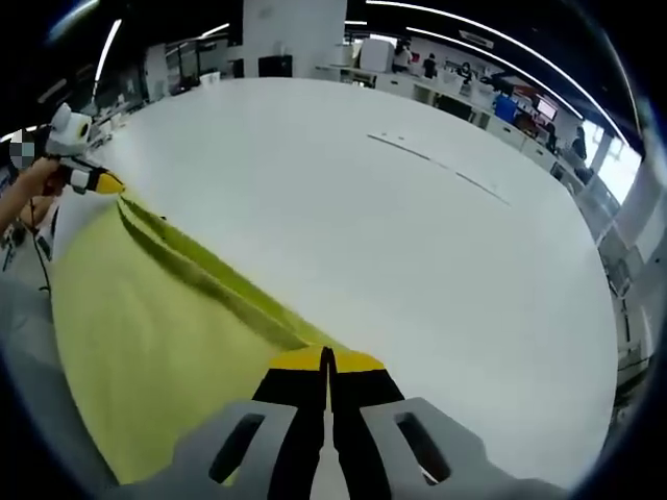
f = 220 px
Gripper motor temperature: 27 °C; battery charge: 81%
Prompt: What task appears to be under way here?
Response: Folding or spreading a cloth

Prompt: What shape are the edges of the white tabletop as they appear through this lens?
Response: They look curved and rounded.

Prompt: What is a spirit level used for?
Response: It is used to check whether a surface is perfectly horizontal or vertical.

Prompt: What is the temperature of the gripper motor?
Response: 27 °C

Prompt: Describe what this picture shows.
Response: A gripper with yellow tips holds one part of a yellow-green cloth on a white table while another gripper, held by a hand, holds it at the left, with an office-like room behind.

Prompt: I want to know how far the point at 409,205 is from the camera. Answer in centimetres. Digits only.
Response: 23.8

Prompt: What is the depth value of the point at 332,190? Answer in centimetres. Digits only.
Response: 24.4

